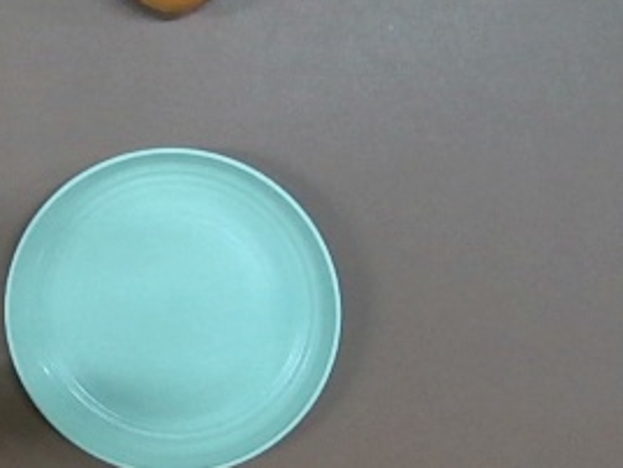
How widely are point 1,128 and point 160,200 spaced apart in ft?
0.34

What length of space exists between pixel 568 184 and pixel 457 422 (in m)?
0.16

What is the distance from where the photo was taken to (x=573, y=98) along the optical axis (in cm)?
55.5

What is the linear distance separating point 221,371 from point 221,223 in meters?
0.09

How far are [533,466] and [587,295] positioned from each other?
0.382ft

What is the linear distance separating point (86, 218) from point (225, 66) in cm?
12.0

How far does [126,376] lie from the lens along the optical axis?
54.6 cm

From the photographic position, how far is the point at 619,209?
0.57m

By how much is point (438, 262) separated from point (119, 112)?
21.2 centimetres

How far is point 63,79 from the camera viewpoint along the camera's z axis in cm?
52.2

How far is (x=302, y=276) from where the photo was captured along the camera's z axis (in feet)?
1.78

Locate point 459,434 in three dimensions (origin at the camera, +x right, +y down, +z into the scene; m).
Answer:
(0.095, 0.130, 0.577)

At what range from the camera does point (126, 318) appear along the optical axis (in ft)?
1.78

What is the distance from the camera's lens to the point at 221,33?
0.53 meters

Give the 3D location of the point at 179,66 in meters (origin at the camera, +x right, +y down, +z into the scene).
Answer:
(-0.077, -0.096, 0.528)

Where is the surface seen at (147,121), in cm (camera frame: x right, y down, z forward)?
(-9.7, -6.5, 53.0)

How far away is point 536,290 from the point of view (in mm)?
569

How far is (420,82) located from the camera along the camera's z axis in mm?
544
